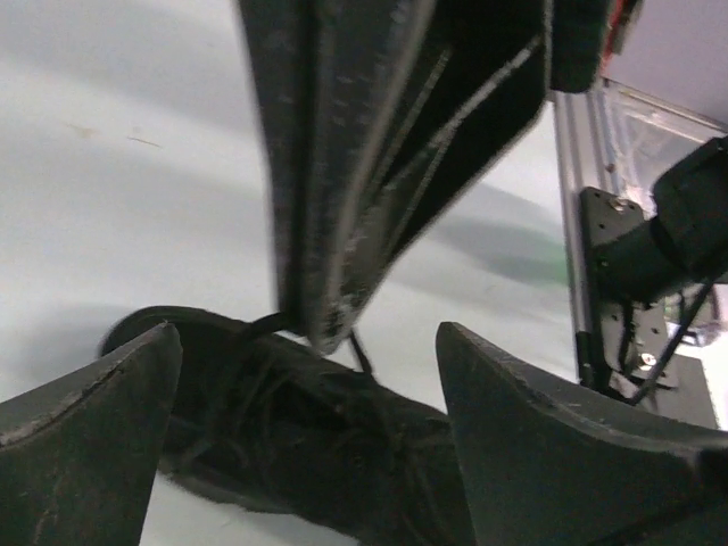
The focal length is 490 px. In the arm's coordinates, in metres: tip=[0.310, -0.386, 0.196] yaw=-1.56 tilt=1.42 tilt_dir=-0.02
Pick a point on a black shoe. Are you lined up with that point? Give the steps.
Black shoe: pixel (295, 440)
Where the gripper would land if it went straight down: (302, 332)
Gap right in the picture ≈ 0.018 m
Gap up in the picture ≈ -0.010 m
Picture right, in the arm's axes = (cos(yaw), sin(yaw)) = (cos(-1.56), sin(-1.56)) = (0.011, -1.000)
Picture up, in the arm's axes = (-sin(yaw), cos(yaw)) = (1.000, 0.011)
Move = gap right · picture right + gap up · picture up = 0.018 · (0.011, -1.000) + (-0.010) · (1.000, 0.011) = (-0.010, -0.018) m
Target = tip + move = (0.310, -0.386) + (-0.010, -0.018) = (0.300, -0.404) m
Distance to move = √((-0.010)² + (-0.018)²) = 0.021 m
Lined up (within 0.02 m)? 0.021 ≥ 0.02, so no
